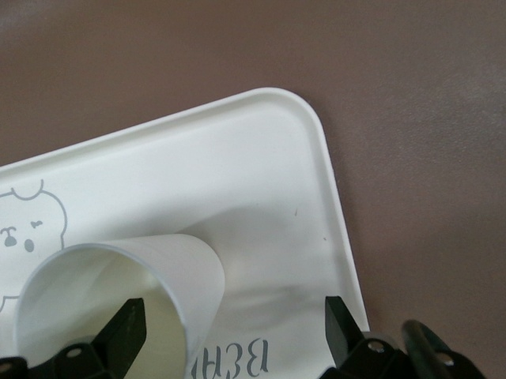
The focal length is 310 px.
Locate the cream bear-printed tray at pixel (232, 173) first; is the cup at pixel (77, 288) on its left or right side in the image? Answer: left
Should the gripper move down or up in the image if it needs to back off from the cream bear-printed tray at pixel (232, 173)? Answer: down
To head to the cream bear-printed tray at pixel (232, 173), should the cup at pixel (77, 288) move down or up in the image? Answer: up
Is it true that advancing the gripper 0.08 m would make its fingertips undershoot the cream bear-printed tray at pixel (232, 173)? Answer: no
